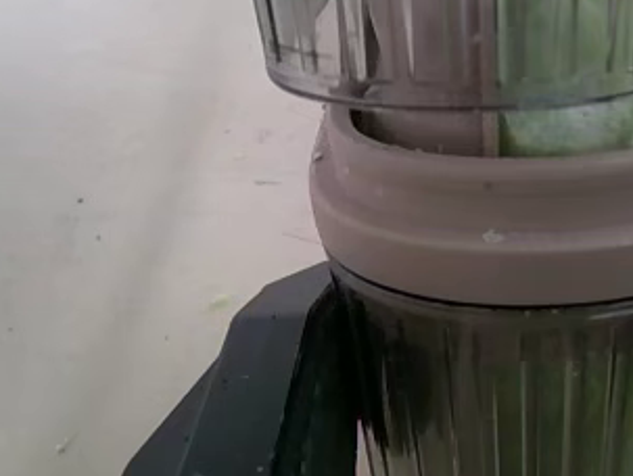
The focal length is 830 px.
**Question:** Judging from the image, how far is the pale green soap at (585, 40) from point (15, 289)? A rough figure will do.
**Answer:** 16 centimetres

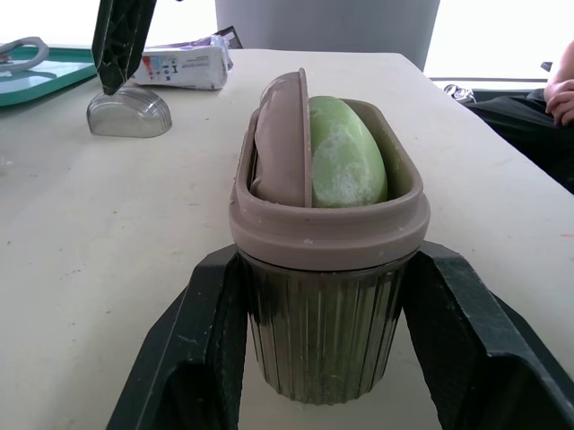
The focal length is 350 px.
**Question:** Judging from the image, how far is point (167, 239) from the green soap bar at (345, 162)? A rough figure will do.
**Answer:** 14 centimetres

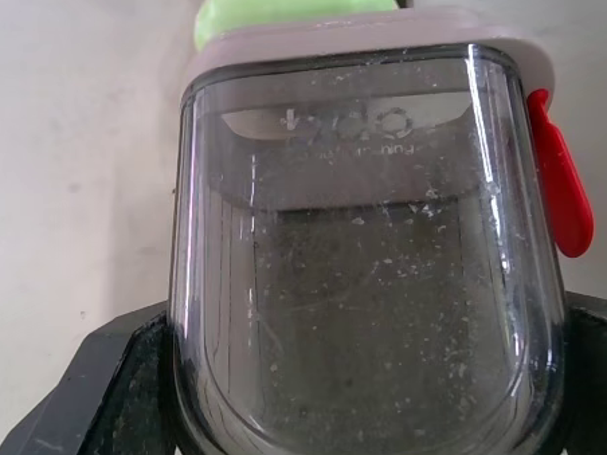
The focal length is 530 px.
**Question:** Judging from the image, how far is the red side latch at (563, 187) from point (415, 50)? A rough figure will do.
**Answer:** 3 centimetres

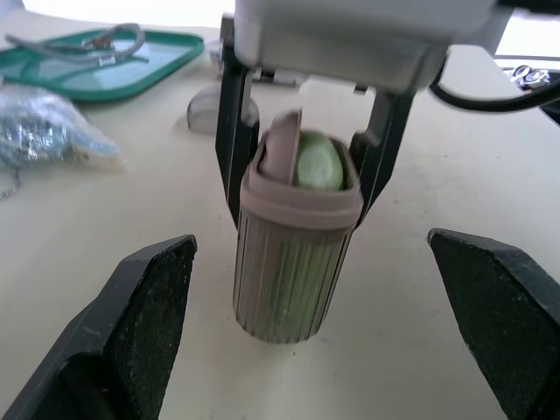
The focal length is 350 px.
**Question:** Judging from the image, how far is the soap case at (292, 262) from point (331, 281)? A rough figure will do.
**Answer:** 2 centimetres

